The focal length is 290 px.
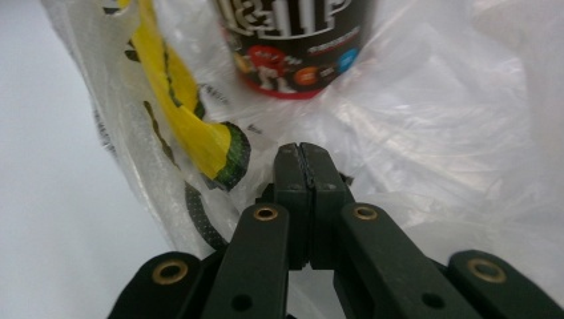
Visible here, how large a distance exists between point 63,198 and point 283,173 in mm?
117

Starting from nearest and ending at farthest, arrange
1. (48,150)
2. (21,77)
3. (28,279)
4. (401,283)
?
(401,283) < (28,279) < (48,150) < (21,77)

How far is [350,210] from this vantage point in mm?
71

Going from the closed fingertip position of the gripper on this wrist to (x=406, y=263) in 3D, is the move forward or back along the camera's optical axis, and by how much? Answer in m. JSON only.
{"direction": "back", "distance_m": 0.058}

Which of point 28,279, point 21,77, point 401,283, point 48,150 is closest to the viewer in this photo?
point 401,283

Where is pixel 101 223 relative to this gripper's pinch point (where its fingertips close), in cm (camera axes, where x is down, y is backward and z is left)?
(2.3, -1.7, 9.0)

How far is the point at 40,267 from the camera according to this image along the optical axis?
0.123m

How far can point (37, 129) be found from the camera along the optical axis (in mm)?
155

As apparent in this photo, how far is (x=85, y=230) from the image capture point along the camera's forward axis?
0.129 meters

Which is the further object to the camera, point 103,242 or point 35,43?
point 35,43

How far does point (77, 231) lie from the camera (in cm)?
12.9

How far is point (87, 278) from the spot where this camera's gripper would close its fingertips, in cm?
10.0

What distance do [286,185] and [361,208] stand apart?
21mm

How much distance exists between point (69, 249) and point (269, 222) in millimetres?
110

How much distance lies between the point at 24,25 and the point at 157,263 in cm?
22.9

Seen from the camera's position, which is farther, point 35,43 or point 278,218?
point 35,43

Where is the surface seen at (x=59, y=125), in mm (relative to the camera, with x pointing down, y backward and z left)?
(-18, -156, 121)

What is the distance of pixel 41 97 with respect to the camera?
0.165m

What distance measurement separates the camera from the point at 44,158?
5.78 inches

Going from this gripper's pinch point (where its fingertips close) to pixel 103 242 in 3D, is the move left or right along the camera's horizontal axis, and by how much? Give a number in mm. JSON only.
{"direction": "left", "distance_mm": 87}

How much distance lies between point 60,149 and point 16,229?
41 mm

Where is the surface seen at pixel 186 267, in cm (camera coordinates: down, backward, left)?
(2.1, -5.7, 1.9)

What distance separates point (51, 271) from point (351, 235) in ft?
0.430

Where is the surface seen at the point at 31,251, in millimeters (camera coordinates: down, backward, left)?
(41, -126, 110)

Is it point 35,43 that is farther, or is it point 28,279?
point 35,43

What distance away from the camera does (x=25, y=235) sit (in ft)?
0.425

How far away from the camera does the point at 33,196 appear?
0.453 feet
